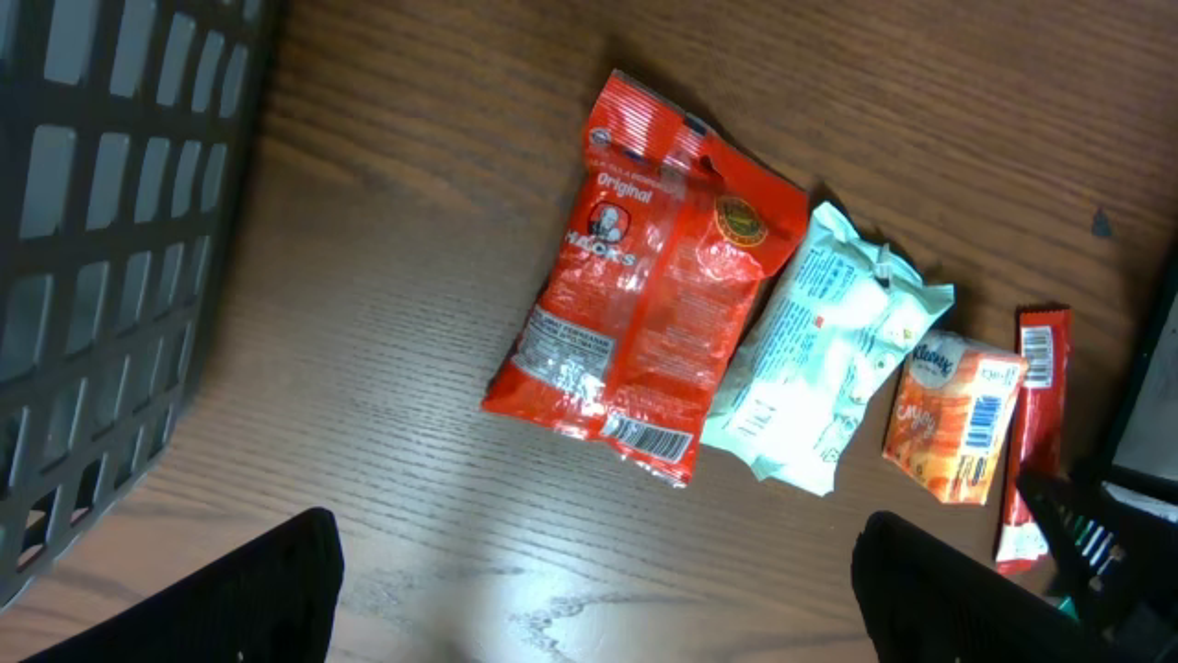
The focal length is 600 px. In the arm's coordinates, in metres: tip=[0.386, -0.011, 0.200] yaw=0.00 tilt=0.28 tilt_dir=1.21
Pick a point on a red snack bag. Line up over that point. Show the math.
Red snack bag: pixel (689, 220)
Spot straight below the gripper: (550, 332)
Error right in the image ~ 0.059 m
Error up in the image ~ 0.050 m
Image right, in the arm's axes = (cos(yaw), sin(yaw)) = (cos(0.00), sin(0.00)) = (1.000, 0.000)
Image up, in the arm's axes = (-sin(yaw), cos(yaw)) = (0.000, 1.000)
Move = error right * image right + error up * image up = 0.059 * (1.000, 0.000) + 0.050 * (0.000, 1.000) = (0.059, 0.050) m
Target = tip + move = (0.386, -0.011) + (0.059, 0.050) = (0.445, 0.039) m
Length of the move = sqrt(0.059**2 + 0.050**2) = 0.077 m
Lined up already (within 0.02 m)? 0.077 >= 0.02, so no
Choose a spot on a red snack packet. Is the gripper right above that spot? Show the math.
Red snack packet: pixel (1044, 325)
Spot straight below the gripper: (550, 332)
Error right in the image ~ 0.264 m
Error up in the image ~ -0.004 m
Image right, in the arm's axes = (cos(yaw), sin(yaw)) = (cos(0.00), sin(0.00)) = (1.000, 0.000)
Image up, in the arm's axes = (-sin(yaw), cos(yaw)) = (0.000, 1.000)
Move = error right * image right + error up * image up = 0.264 * (1.000, 0.000) + (-0.004) * (0.000, 1.000) = (0.264, -0.004) m
Target = tip + move = (0.386, -0.011) + (0.264, -0.004) = (0.650, -0.015) m
Length of the move = sqrt(0.264**2 + (-0.004)**2) = 0.264 m
Lined up (within 0.02 m)? 0.264 >= 0.02, so no
